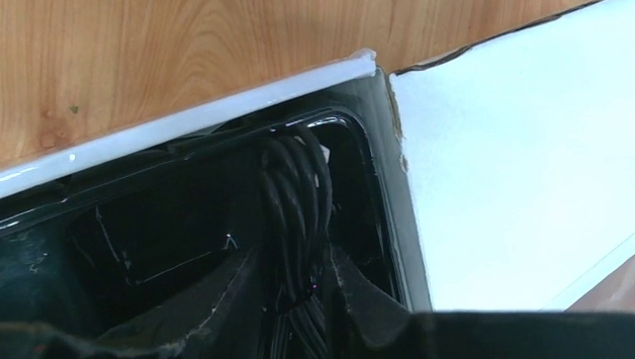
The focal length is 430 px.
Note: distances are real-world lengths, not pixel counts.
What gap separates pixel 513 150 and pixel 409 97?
0.195ft

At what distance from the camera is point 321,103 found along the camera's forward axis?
139mm

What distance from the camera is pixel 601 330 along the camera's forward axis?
3.4cm

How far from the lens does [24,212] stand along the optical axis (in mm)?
106

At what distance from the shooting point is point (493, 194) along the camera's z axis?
0.573 feet

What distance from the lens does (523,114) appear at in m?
0.176

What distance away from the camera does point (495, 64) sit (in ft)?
0.538

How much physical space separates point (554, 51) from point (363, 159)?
0.098 meters

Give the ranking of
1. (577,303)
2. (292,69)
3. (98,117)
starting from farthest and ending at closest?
(577,303), (292,69), (98,117)

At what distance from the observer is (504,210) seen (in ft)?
0.589

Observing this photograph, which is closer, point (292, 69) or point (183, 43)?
point (183, 43)

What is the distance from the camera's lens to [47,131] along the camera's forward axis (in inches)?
5.98

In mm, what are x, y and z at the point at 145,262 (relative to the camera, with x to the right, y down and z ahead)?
(-51, 25, 126)

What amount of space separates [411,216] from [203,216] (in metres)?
0.073

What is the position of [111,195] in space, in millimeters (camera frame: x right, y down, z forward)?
(-56, 4, 116)

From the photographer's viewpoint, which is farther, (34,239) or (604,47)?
(604,47)

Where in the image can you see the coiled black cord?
[295, 188]

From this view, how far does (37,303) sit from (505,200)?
168 millimetres
